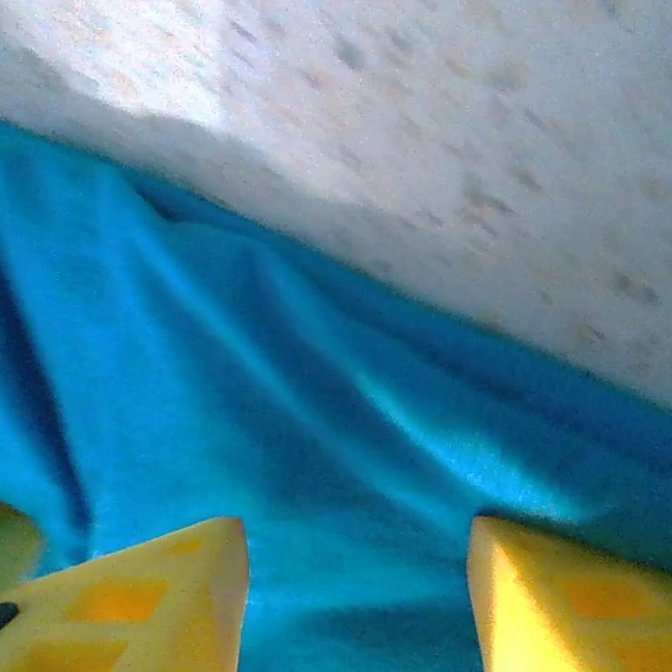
### Need the left-right offset of the inside-out t-shirt seen at (252, 422) wrt the fingertips.
A: right by 21 mm B: left by 21 mm
B: left by 21 mm

### The inside-out t-shirt seen at (252, 422): how far in front of the fingers, along the direction the hand points?
A: 22 mm B: 39 mm
A: 22 mm

### In the gripper's own frame, where vertically is the inside-out t-shirt seen at (252, 422) compared with the gripper's line of pointing (millimeters)?
Up by 10 mm

